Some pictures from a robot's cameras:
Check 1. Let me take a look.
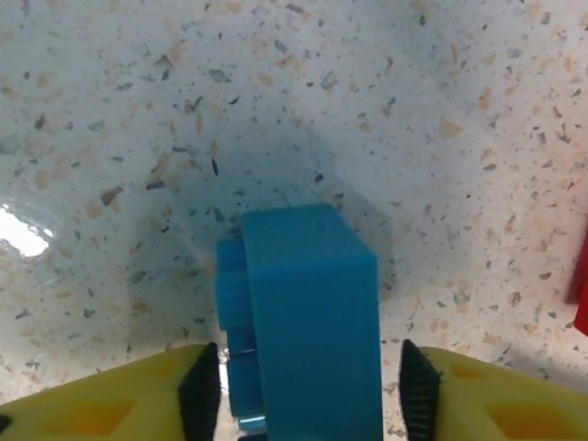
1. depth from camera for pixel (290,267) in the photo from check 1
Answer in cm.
7
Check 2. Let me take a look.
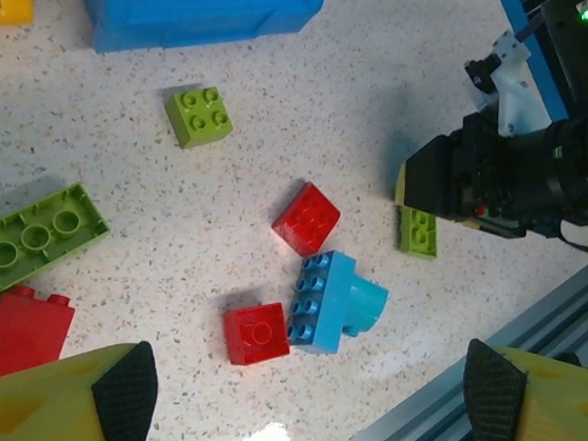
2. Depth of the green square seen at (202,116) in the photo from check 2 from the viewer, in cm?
30
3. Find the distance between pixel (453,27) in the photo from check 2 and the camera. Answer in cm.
50
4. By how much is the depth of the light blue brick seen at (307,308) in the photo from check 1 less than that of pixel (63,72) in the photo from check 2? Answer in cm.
21
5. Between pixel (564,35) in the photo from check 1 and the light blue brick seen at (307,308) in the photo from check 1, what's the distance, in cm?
8
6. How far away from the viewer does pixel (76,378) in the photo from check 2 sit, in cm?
8
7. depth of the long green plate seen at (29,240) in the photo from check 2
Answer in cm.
24
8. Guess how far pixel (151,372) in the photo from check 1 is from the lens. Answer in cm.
8
